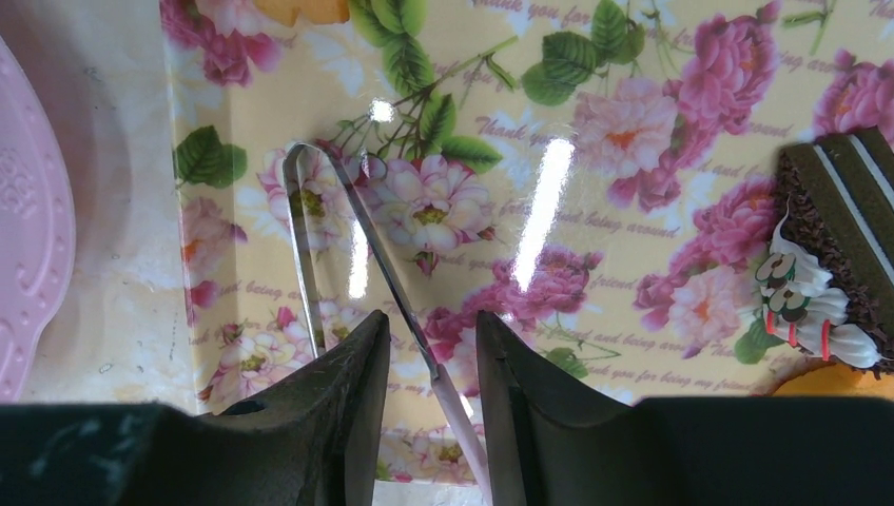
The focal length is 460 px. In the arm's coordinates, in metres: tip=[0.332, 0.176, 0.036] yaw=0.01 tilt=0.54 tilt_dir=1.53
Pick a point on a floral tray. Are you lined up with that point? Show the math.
Floral tray: pixel (569, 127)
Where the gripper would land: (434, 300)
Gap right in the picture ≈ 0.042 m
Gap up in the picture ≈ 0.060 m
Picture right, in the arm's axes = (cos(yaw), sin(yaw)) = (cos(0.01), sin(0.01)) = (1.000, 0.010)
Picture up, in the arm's axes = (-sin(yaw), cos(yaw)) = (-0.010, 1.000)
Move = gap right × picture right + gap up × picture up = 0.042 × (1.000, 0.010) + 0.060 × (-0.010, 1.000) = (0.041, 0.060) m
Goal = tip + move = (0.332, 0.176) + (0.041, 0.060) = (0.373, 0.236) m
Length of the move = √(0.041² + 0.060²) = 0.073 m
Lined up (within 0.02 m)? 0.073 ≥ 0.02, so no
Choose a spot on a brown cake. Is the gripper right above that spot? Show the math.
Brown cake: pixel (833, 190)
Where the gripper would land: (434, 300)
Gap right in the picture ≈ 0.120 m
Gap up in the picture ≈ 0.043 m
Picture right, in the arm's axes = (cos(yaw), sin(yaw)) = (cos(0.01), sin(0.01)) = (1.000, 0.010)
Picture up, in the arm's axes = (-sin(yaw), cos(yaw)) = (-0.010, 1.000)
Move = gap right × picture right + gap up × picture up = 0.120 × (1.000, 0.010) + 0.043 × (-0.010, 1.000) = (0.120, 0.044) m
Goal = tip + move = (0.332, 0.176) + (0.120, 0.044) = (0.452, 0.220) m
Length of the move = √(0.120² + 0.044²) = 0.128 m
Lined up (within 0.02 m)? 0.128 ≥ 0.02, so no
